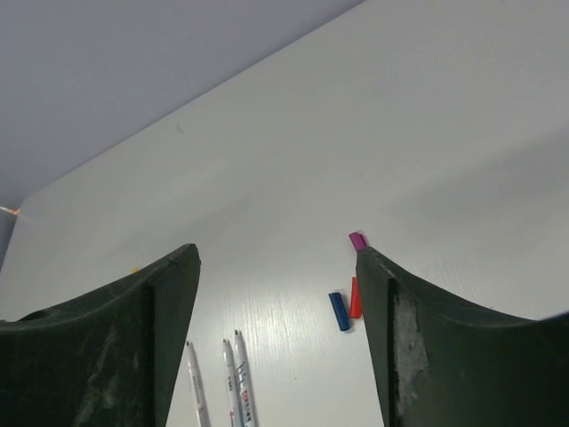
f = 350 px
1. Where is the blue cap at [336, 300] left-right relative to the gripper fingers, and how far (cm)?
Right 5.0 cm
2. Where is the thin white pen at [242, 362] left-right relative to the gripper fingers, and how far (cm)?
Left 5.2 cm
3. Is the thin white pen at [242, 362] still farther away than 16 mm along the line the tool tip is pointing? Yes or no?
Yes
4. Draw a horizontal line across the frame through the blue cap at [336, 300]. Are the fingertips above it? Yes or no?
Yes
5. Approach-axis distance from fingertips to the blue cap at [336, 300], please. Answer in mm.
78 mm
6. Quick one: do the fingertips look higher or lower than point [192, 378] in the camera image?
Higher
